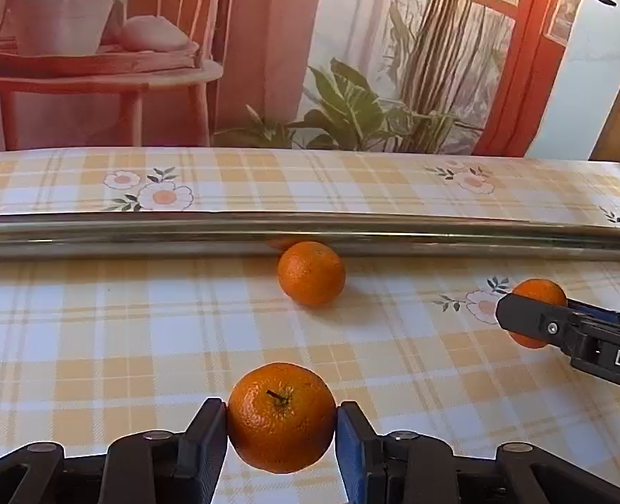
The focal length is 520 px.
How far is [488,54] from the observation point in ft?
2.253

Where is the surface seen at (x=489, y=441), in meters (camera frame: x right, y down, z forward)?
(0.093, 0.095, 0.244)

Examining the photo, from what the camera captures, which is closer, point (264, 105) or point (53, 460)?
point (53, 460)

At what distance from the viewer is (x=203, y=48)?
2.106ft

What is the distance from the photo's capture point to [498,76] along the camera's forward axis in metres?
0.709

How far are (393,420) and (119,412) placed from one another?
0.430 ft

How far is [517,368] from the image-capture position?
0.943ft

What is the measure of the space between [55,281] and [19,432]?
0.099 m

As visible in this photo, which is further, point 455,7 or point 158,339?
point 455,7

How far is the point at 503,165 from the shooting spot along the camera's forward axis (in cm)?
50.8

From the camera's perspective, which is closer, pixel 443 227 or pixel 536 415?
pixel 536 415

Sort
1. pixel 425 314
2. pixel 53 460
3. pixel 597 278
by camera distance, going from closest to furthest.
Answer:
pixel 53 460, pixel 425 314, pixel 597 278

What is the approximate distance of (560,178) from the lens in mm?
514

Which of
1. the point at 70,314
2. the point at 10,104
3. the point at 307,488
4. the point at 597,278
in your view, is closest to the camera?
the point at 307,488

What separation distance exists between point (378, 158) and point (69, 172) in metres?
0.261

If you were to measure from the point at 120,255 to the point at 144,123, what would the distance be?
453mm

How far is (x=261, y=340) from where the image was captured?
27.0cm

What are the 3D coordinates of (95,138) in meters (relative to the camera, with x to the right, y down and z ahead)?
(-0.300, -0.163, 0.683)

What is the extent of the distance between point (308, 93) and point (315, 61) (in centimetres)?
4.9

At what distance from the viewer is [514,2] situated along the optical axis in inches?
25.20

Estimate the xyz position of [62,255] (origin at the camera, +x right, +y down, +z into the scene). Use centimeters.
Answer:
(-14.2, 0.1, 27.8)

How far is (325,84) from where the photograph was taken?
705 millimetres

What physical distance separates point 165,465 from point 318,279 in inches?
7.46
